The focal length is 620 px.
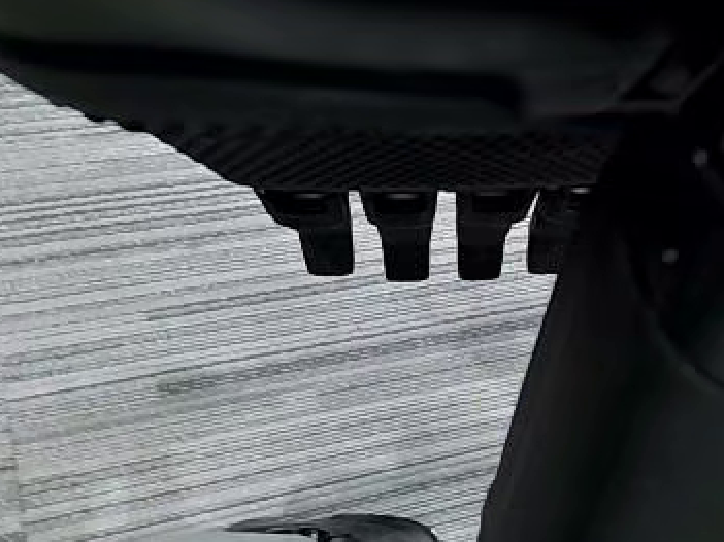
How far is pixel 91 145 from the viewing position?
2.195ft

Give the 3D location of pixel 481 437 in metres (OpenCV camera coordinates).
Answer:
(0.114, 0.159, 0.572)

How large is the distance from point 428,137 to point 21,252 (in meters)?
0.644

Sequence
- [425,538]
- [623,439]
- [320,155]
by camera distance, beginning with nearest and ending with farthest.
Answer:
[623,439] < [320,155] < [425,538]

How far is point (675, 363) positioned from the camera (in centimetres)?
4.3

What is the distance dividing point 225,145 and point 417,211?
2.33 inches

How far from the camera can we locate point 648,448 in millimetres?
45

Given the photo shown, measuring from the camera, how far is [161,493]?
0.562 metres

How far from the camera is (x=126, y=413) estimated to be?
58.5cm

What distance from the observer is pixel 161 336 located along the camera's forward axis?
1.991ft

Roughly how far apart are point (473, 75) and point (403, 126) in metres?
0.012

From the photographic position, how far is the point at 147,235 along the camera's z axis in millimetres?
640

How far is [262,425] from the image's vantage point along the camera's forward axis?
1.897 feet

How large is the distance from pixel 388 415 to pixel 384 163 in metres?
0.518

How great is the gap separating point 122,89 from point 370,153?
2.9 cm

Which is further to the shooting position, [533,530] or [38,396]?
[38,396]

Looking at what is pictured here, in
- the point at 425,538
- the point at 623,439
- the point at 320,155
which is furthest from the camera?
the point at 425,538

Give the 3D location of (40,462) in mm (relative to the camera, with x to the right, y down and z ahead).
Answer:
(-279, 170, 573)

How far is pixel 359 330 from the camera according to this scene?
1.993 ft

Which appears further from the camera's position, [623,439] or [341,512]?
[341,512]

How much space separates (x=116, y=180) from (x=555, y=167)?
0.640m

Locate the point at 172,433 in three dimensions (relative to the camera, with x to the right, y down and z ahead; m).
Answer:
(-0.169, 0.149, 0.578)

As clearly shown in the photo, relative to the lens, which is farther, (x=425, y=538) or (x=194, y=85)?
(x=425, y=538)
